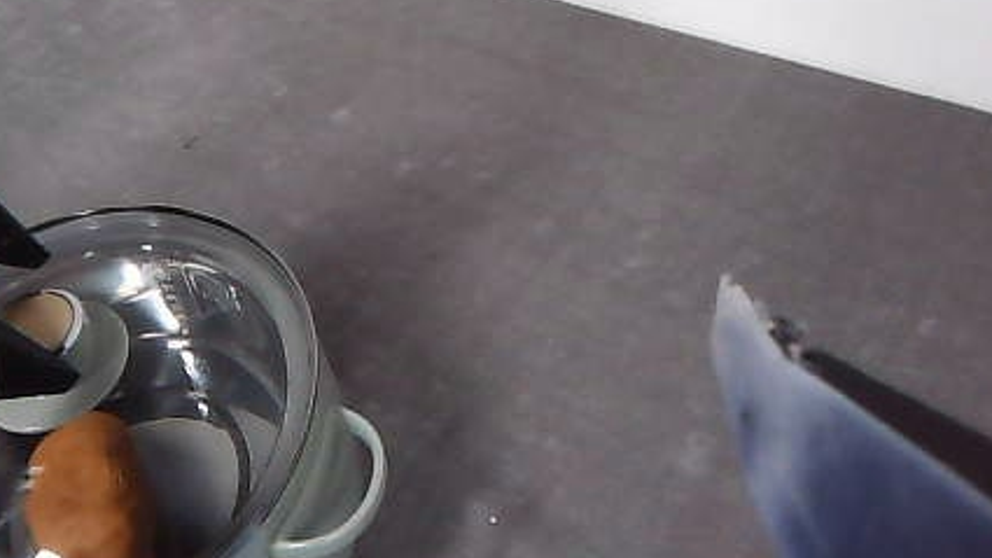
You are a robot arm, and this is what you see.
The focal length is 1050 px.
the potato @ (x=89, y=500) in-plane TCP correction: 4.4 inches to the left, 8.9 inches down
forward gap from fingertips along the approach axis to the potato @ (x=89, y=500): 9.2 inches
